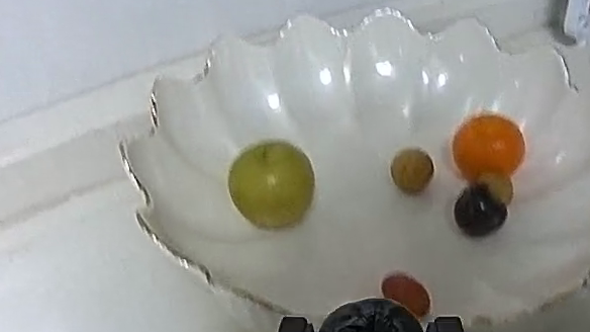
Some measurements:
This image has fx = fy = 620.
If the left arm grips the white scalloped bowl located at (589, 107) across its width and the right arm grips the green fruit located at (273, 183) the same way, which arm's gripper is open narrower, right arm or left arm?
(a) right arm
(b) left arm
(a)
To make the centring error on the white scalloped bowl located at (589, 107) worse, should the camera be rotated left or right?
(a) left
(b) right
(a)
An arrow drawn on the photo from the green fruit located at (273, 183) to the small tan fruit located at (412, 168) points which way horizontally, left or right?
(a) left
(b) right
(b)
If the green fruit located at (273, 183) rested centered on top of the white scalloped bowl located at (589, 107), would it hide the white scalloped bowl located at (589, 107) from a camera looking straight down?
(a) yes
(b) no
(b)
Suppose the picture is rotated 270 degrees counterclockwise. Is the white scalloped bowl located at (589, 107) then in the top or bottom half?
(a) bottom
(b) top
(a)
Which way should the small tan fruit located at (412, 168) be pushed to move it toward the middle of the photo, left or right?
(a) left
(b) right
(a)
